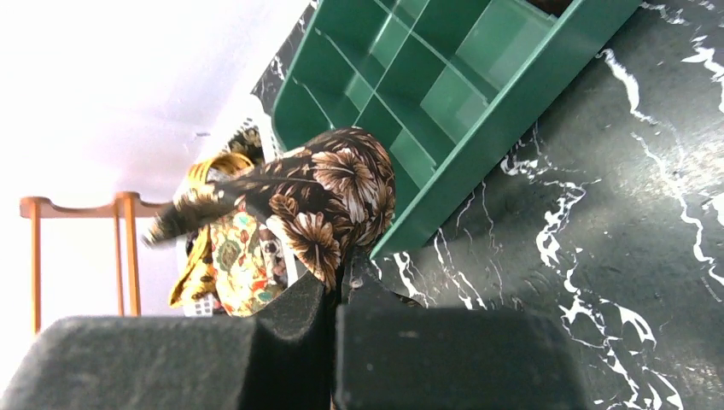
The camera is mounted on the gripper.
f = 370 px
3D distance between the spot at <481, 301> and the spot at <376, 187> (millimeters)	239
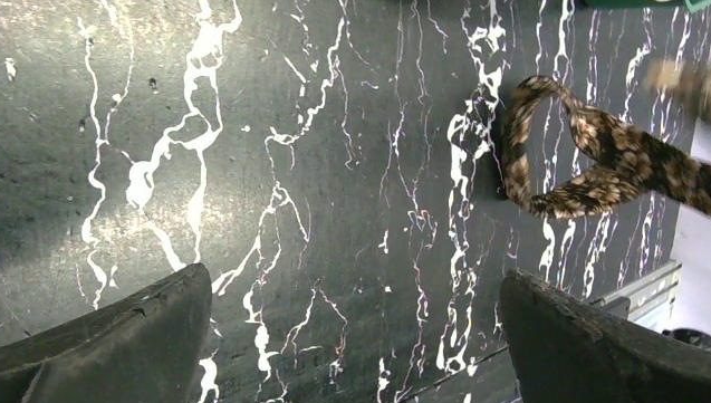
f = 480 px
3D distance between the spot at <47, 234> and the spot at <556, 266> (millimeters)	445
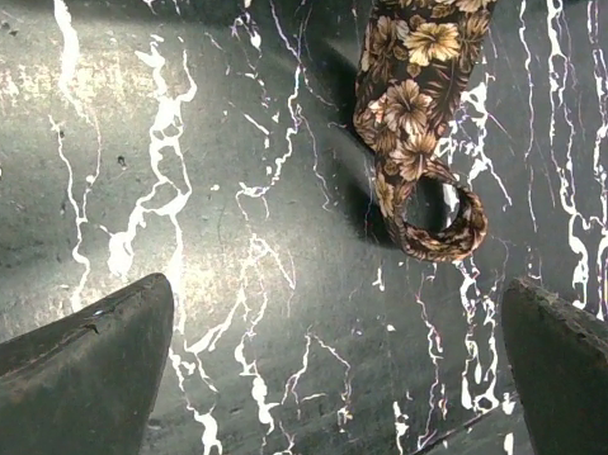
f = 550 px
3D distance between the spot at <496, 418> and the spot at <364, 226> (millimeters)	212
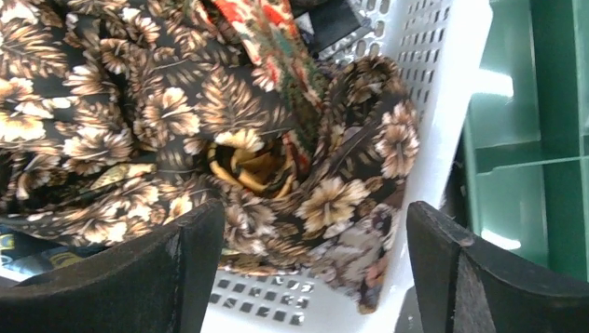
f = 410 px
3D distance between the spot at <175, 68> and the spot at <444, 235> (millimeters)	130
